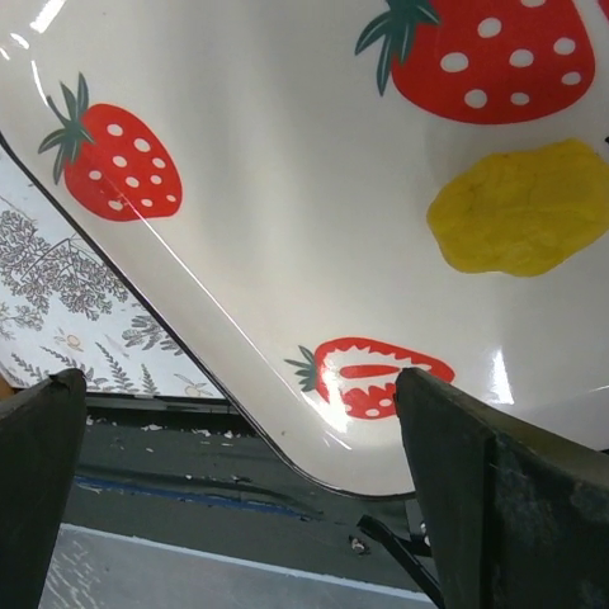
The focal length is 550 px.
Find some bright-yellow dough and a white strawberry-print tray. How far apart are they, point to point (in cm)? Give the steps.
Bright-yellow dough: pixel (528, 208), depth ≈ 14.7 cm
White strawberry-print tray: pixel (244, 133), depth ≈ 19.4 cm
Gap across the image ≈ 8.4 cm
Depth gap = 19.4 - 14.7 = 4.7 cm
Straight-line distance = sqrt(gap across the image^2 + depth gap^2) = sqrt(8.4^2 + 4.7^2) = 9.6 cm
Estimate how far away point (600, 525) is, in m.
0.064
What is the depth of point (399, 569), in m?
0.307
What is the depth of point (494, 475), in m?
0.092
